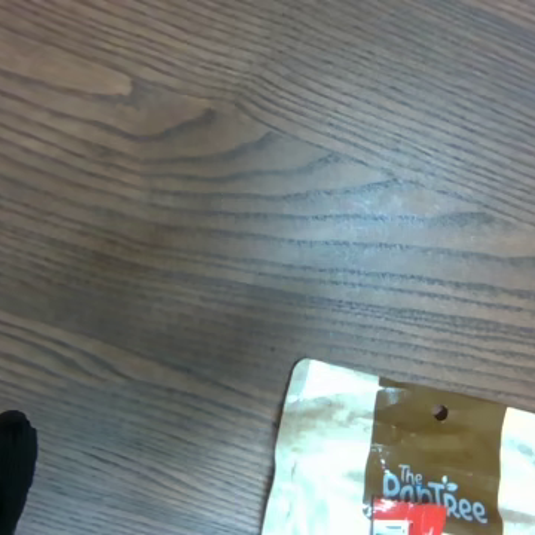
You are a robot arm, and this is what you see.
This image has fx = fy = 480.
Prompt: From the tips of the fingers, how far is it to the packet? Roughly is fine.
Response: 168 mm

